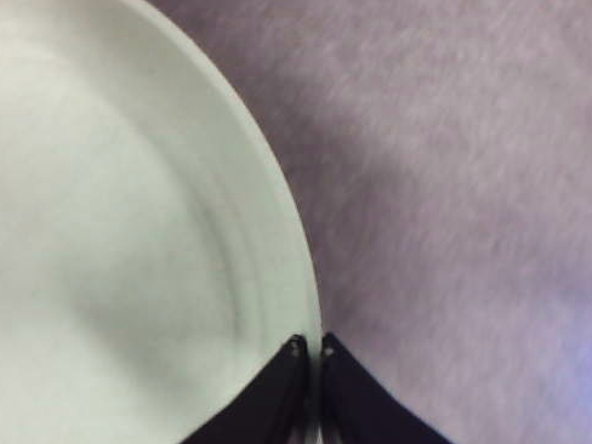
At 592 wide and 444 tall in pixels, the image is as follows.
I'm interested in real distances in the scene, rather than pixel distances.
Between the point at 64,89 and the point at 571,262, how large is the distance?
163mm

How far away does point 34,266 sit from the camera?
174 millimetres

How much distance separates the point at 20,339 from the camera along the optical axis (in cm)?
17.4

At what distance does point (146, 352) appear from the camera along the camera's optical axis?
0.558 feet

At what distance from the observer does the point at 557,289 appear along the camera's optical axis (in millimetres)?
167

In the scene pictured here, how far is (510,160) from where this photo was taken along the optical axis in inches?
6.73

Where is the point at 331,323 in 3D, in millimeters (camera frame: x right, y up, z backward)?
(11, -32, -173)

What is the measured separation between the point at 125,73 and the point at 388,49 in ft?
0.263

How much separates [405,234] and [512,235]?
0.033 meters

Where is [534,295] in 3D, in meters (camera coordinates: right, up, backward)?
(0.074, -0.023, -0.168)

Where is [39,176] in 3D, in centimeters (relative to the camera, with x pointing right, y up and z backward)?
(-7.9, 1.4, -17.3)

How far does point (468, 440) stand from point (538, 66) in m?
0.118

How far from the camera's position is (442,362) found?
6.66 inches

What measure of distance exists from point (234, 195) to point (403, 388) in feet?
0.261

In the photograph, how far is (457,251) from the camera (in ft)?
0.560

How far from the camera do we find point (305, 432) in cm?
11.5

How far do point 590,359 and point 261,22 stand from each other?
0.482 feet

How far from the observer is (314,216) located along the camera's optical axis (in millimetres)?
174
